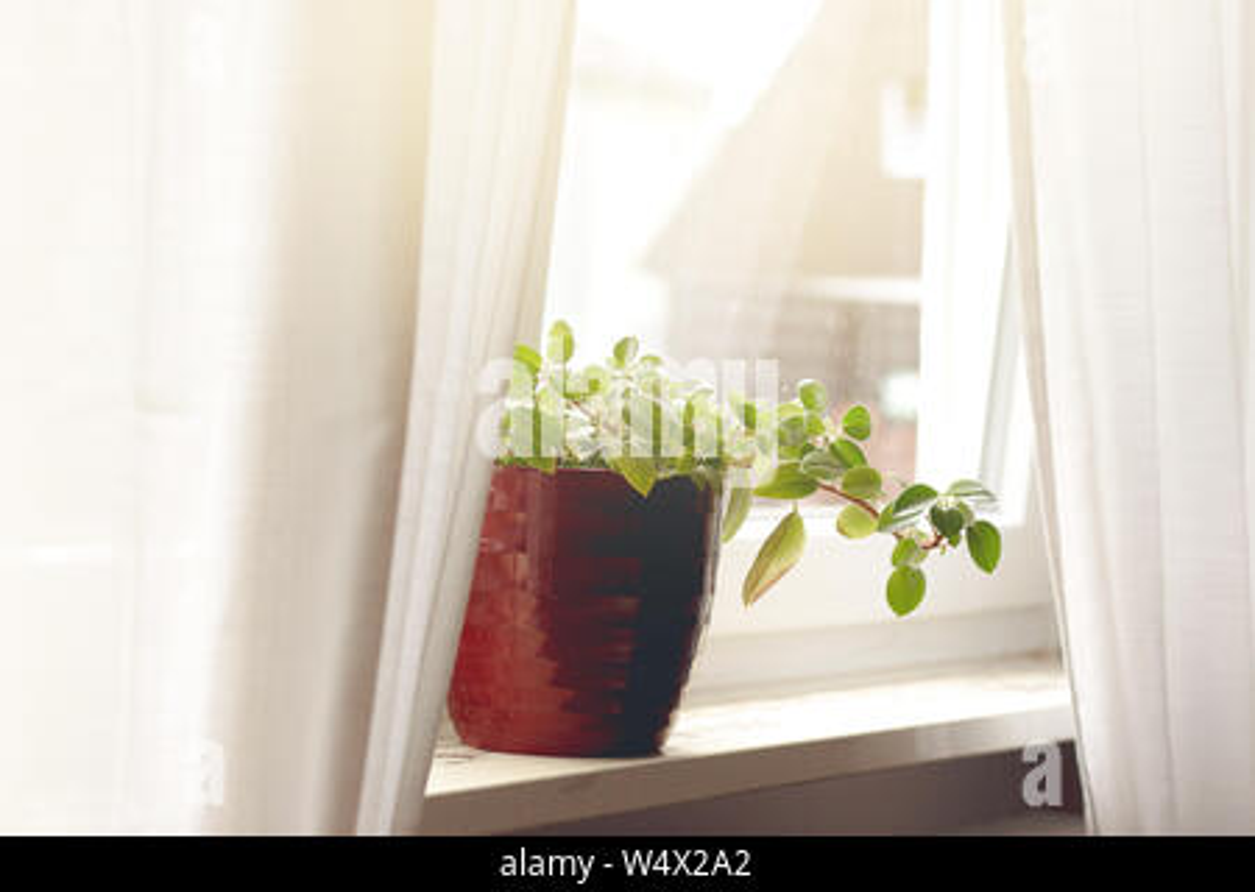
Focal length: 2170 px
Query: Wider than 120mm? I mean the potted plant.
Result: yes
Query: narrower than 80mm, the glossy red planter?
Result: no
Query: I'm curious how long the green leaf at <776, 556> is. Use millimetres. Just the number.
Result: 57
